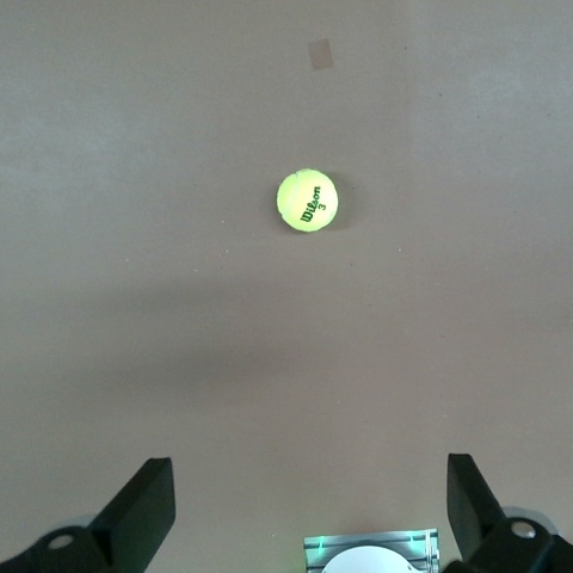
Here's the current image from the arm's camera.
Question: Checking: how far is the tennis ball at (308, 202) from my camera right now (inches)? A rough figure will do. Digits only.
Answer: 19

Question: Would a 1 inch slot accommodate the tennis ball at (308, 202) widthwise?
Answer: no

